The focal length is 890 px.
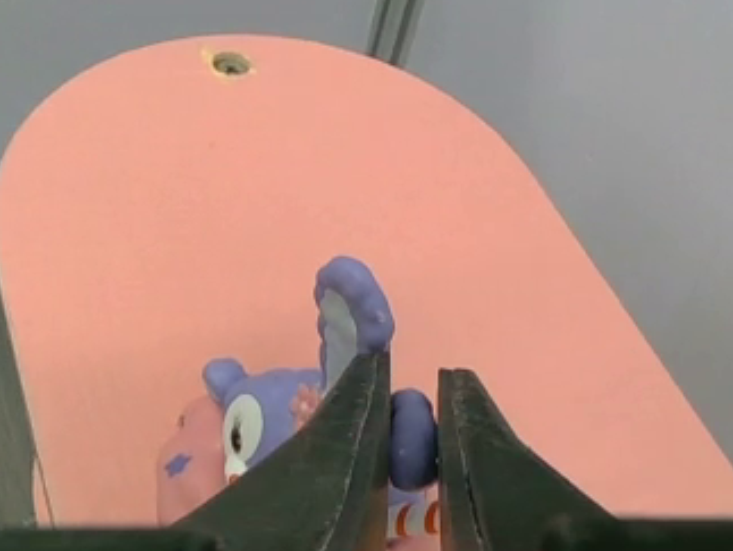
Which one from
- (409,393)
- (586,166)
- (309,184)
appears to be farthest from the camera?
(586,166)

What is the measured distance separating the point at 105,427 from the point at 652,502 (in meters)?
0.147

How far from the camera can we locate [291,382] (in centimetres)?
17.1

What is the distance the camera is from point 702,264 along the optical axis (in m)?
0.567

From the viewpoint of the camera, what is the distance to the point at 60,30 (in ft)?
2.235

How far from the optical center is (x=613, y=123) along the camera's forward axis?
0.611 metres

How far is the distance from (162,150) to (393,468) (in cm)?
18.5

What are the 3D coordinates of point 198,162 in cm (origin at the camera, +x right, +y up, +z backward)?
(-5.3, 3.6, -28.8)

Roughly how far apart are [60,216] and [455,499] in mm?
203

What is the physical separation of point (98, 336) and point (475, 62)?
0.557 m

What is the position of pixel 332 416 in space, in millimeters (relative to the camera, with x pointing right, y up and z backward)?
(-4, -18, -113)

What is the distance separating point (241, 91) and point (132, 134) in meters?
0.044

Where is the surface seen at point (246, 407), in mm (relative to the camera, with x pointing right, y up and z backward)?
(-23, -25, -171)

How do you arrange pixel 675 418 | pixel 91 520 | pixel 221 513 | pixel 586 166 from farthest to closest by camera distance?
pixel 586 166 > pixel 675 418 > pixel 91 520 > pixel 221 513

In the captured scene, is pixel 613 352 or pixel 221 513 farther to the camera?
pixel 613 352

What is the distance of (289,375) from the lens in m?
0.173

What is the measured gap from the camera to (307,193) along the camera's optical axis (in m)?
0.290

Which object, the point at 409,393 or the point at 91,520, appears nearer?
the point at 409,393

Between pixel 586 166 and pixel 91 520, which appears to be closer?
pixel 91 520

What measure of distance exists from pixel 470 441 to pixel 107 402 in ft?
0.479

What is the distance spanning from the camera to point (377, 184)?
30.0 centimetres

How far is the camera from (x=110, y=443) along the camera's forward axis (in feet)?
0.720

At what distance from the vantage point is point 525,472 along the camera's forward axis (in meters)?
0.093
